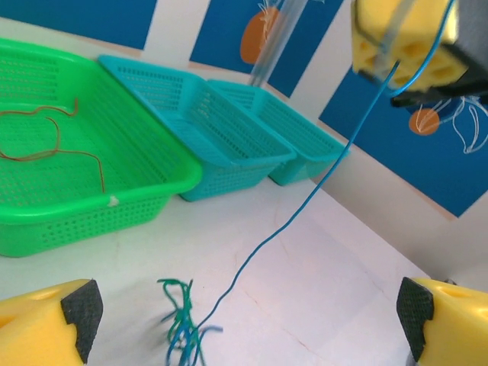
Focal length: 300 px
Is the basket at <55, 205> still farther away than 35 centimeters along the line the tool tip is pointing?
no
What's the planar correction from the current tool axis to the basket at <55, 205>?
16.2 centimeters left; 5.4 centimeters down
